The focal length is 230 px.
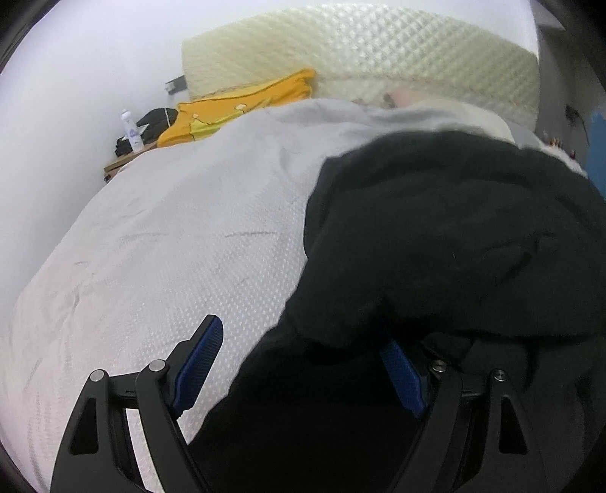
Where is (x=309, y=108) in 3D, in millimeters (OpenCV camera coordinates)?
(25, -299, 418)

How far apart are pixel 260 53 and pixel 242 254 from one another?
0.929 meters

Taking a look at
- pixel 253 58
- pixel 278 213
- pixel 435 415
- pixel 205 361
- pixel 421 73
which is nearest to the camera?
pixel 435 415

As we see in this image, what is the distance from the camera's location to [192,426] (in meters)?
0.122

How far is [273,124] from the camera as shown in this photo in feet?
1.398

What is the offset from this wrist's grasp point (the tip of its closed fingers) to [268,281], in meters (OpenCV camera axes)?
(-0.027, -0.010, 0.082)

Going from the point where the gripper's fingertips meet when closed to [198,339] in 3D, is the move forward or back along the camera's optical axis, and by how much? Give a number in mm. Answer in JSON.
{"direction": "back", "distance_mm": 42}

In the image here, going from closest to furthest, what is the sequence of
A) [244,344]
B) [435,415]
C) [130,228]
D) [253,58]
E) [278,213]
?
[435,415] < [244,344] < [278,213] < [130,228] < [253,58]

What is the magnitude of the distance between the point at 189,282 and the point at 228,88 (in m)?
0.963

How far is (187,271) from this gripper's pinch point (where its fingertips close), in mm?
159

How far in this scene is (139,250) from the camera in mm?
278

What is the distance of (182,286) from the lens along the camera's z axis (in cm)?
21.9

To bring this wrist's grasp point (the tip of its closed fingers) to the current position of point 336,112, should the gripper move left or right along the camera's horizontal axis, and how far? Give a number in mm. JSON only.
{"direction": "right", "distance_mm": 75}

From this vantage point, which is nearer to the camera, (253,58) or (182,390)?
(182,390)

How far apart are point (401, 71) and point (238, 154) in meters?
0.786

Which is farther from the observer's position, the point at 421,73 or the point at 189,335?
the point at 421,73

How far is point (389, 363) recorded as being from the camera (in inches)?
3.46

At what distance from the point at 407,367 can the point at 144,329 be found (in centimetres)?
22.2

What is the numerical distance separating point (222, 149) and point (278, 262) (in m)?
0.298

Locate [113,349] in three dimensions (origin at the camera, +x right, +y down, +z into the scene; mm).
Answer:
(-187, 97, 168)

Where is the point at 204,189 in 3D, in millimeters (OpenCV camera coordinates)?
(-147, -102, 341)

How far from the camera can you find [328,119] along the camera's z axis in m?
0.405

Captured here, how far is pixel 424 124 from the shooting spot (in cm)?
39.2

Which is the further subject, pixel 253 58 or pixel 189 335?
pixel 253 58

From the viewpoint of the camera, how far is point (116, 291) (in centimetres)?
22.8

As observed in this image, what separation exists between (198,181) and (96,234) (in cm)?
25.7

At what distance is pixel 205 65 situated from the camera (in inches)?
28.79
